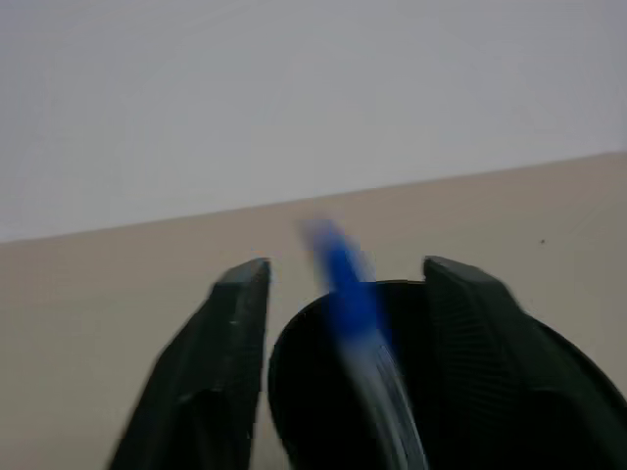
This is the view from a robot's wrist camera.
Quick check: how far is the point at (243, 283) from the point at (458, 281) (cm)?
Roughly 4.4cm

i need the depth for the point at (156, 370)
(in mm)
Roughly 66mm

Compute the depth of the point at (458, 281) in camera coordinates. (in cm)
Roughly 8.0cm

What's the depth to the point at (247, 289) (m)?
Roughly 0.077m

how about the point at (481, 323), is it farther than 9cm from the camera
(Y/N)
N

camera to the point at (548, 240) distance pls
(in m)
Roughly 0.412m

